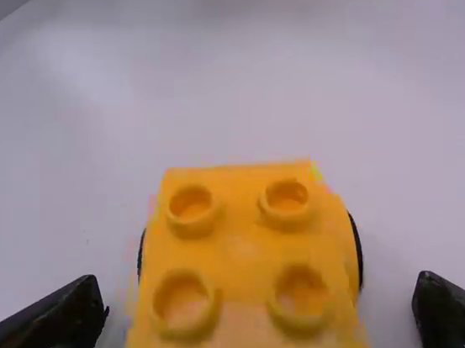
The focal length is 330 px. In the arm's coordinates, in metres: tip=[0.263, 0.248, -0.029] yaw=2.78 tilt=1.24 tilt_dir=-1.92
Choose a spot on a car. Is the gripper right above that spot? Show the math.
Car: at (242, 252)
Going straight down, the gripper lands at: (258, 292)
Error right in the image ≈ -0.003 m
Error up in the image ≈ -0.004 m
Image right, in the arm's axes = (cos(yaw), sin(yaw)) = (cos(2.78), sin(2.78)) = (-0.935, 0.354)
Image up, in the arm's axes = (-sin(yaw), cos(yaw)) = (-0.354, -0.935)
Move = error right * image right + error up * image up = -0.003 * (-0.935, 0.354) + (-0.004) * (-0.354, -0.935) = (0.004, 0.003) m
Target = tip + move = (0.263, 0.248) + (0.004, 0.003) = (0.267, 0.251) m
Distance to move = sqrt(0.004^2 + 0.003^2) = 0.005 m
Lined up (within 0.02 m)? 0.005 < 0.02, so yes
